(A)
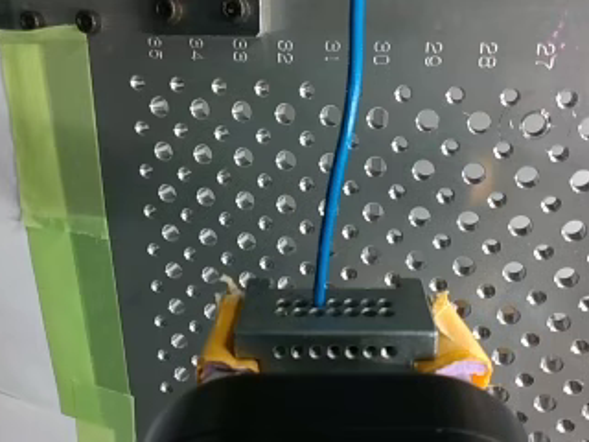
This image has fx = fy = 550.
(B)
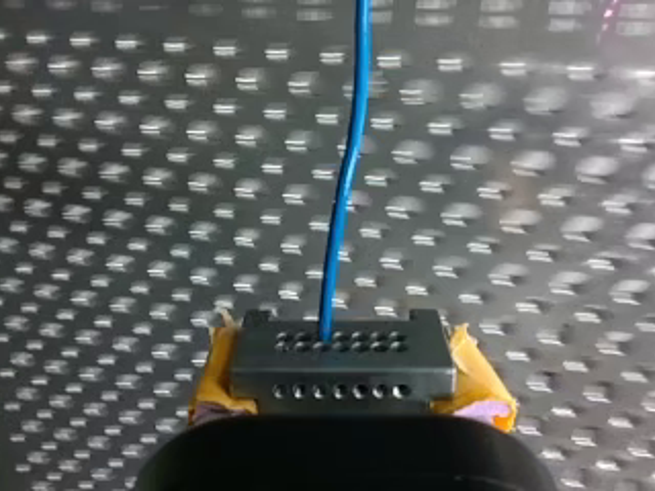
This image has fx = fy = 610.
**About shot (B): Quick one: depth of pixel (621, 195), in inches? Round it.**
8

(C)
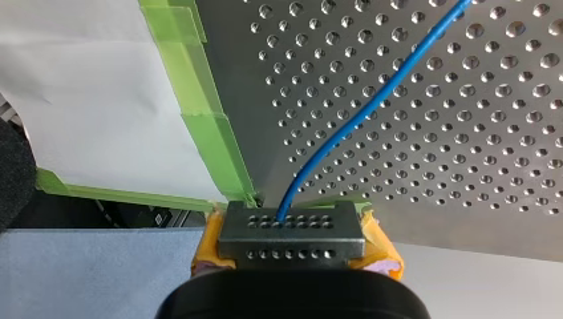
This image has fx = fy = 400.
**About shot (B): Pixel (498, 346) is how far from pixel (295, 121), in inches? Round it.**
4

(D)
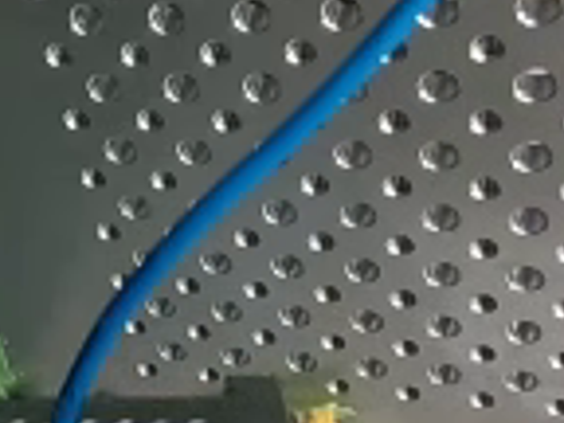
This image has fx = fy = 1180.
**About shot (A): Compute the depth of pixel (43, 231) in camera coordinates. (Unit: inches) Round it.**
12

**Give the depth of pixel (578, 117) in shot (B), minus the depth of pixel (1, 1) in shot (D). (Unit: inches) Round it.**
-4

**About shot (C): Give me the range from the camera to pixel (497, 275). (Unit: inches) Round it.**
18

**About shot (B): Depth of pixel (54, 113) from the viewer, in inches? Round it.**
10

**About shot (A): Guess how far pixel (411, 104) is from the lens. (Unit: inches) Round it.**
9

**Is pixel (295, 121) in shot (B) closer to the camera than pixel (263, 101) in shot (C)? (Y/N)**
Y.

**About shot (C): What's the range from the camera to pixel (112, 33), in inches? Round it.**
12

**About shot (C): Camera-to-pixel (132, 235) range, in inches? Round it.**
18

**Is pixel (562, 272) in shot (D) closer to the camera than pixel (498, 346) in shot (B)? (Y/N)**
N.

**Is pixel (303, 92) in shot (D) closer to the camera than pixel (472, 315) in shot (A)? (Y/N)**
N.

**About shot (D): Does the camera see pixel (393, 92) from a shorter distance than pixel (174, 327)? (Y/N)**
Y.

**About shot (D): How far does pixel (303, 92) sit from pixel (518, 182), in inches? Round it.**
2

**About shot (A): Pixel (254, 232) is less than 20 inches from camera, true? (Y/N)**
Y.

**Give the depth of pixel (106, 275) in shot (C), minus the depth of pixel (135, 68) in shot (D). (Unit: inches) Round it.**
9

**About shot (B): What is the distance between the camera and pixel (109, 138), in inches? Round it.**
10

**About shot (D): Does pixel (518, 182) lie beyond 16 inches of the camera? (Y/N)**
N.

